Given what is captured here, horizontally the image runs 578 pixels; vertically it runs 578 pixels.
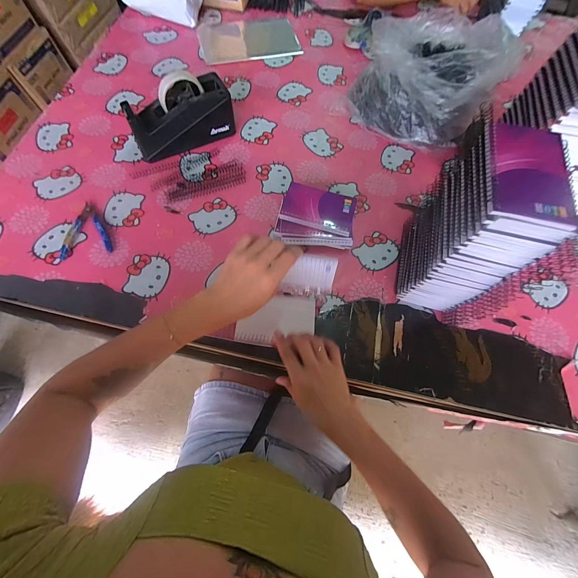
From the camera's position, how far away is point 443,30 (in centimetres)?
60.1

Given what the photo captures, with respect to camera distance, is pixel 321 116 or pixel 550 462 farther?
pixel 550 462

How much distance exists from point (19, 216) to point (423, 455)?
1547 millimetres

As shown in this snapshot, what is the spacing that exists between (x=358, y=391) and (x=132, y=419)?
1.163 m

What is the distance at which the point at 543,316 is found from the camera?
494 millimetres

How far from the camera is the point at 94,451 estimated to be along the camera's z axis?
109.7 centimetres

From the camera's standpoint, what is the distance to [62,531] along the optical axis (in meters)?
0.185

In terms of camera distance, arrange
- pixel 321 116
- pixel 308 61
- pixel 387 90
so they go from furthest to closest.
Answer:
1. pixel 308 61
2. pixel 321 116
3. pixel 387 90

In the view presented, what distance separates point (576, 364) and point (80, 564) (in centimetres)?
68.2

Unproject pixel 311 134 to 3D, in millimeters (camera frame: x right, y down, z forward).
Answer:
(52, -354, 627)

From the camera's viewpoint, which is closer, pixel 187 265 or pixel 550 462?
pixel 187 265

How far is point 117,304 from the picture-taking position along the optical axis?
0.455 m

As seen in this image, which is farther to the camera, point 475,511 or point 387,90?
point 475,511

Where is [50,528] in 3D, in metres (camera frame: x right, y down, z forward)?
(-0.161, 0.161, 0.184)

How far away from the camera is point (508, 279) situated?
34.0cm

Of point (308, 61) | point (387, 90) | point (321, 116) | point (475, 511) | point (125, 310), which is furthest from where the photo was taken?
point (475, 511)

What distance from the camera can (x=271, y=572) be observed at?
0.198m

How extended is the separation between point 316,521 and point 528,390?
41.7cm

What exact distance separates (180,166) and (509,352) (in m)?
0.711

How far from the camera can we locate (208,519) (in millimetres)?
218

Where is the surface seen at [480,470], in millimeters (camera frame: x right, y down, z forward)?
(848, 804, 1210)

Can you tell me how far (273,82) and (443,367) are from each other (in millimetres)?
760

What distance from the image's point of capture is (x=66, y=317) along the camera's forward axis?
452 mm
